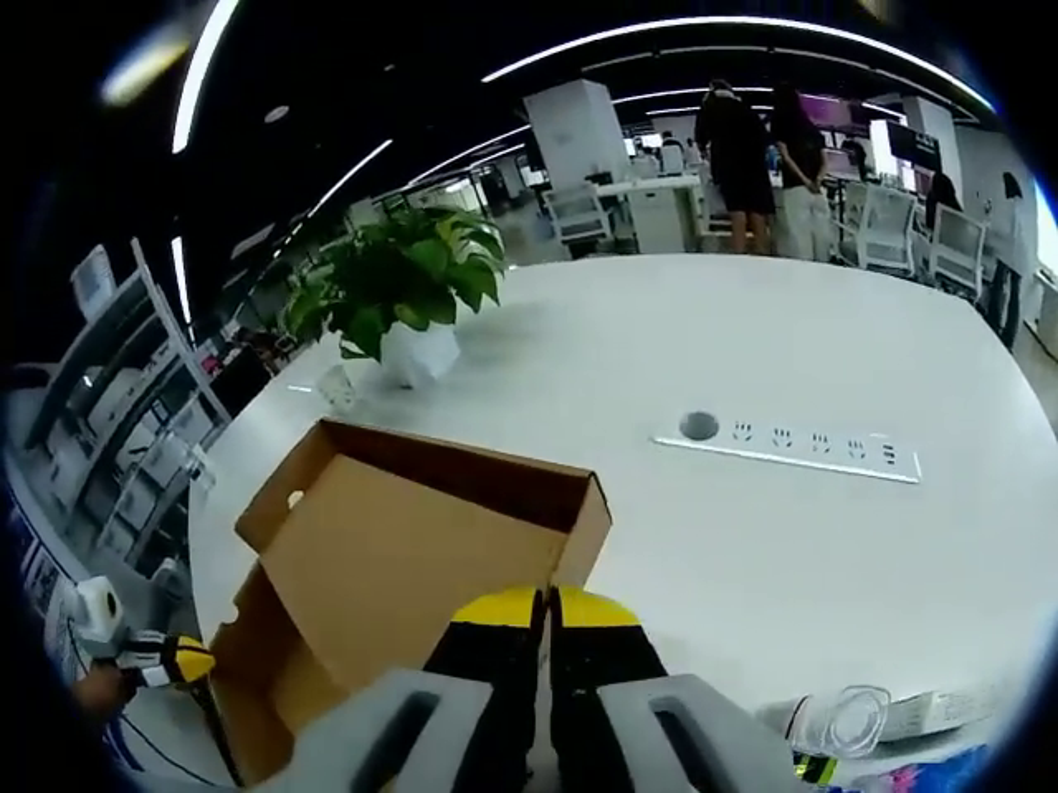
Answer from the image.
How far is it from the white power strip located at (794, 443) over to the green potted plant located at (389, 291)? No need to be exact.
53 cm.

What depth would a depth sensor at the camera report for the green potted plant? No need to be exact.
44 cm.

